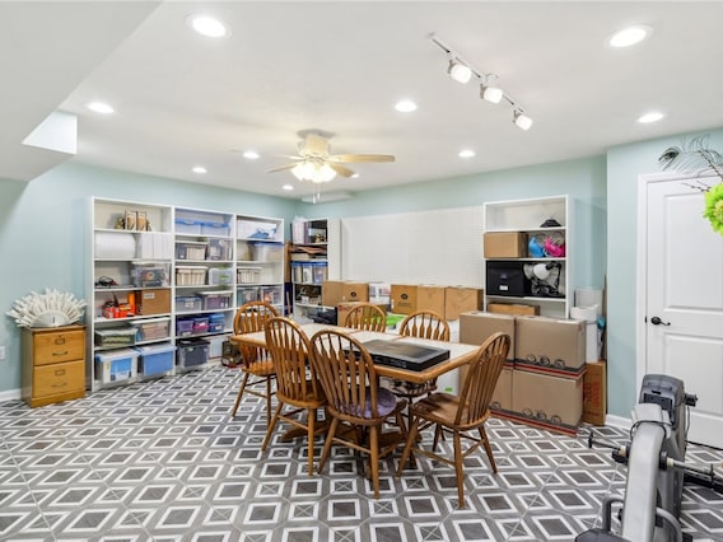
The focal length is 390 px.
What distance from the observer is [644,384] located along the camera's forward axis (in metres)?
1.99

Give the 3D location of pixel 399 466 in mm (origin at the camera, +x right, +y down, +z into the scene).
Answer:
(242, 1241, 2481)

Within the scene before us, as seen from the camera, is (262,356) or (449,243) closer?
(262,356)

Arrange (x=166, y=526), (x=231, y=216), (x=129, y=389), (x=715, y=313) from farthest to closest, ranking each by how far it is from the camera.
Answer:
(x=231, y=216) > (x=129, y=389) > (x=715, y=313) > (x=166, y=526)

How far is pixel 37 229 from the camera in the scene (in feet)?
13.7

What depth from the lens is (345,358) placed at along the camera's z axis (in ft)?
8.29

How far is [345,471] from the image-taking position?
8.46 feet

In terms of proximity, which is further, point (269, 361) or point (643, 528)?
point (269, 361)

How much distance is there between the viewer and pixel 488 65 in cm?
206

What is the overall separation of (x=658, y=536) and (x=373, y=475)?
53.7 inches

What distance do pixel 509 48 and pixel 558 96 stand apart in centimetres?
73

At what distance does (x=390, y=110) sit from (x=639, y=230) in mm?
2302

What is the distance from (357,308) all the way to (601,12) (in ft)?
8.99

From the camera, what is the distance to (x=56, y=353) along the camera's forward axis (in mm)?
3887

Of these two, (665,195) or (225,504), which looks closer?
(225,504)

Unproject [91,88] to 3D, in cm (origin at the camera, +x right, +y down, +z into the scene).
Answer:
(-163, -110, 243)

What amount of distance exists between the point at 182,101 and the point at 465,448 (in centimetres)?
314

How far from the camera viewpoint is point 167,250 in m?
4.76

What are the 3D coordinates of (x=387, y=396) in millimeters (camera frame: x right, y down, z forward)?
(180, 845, 2636)

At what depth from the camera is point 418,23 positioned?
5.62 ft

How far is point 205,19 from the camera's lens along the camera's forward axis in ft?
5.59

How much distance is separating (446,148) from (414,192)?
1.58 m

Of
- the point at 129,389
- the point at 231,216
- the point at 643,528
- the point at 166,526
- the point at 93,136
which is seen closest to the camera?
the point at 643,528
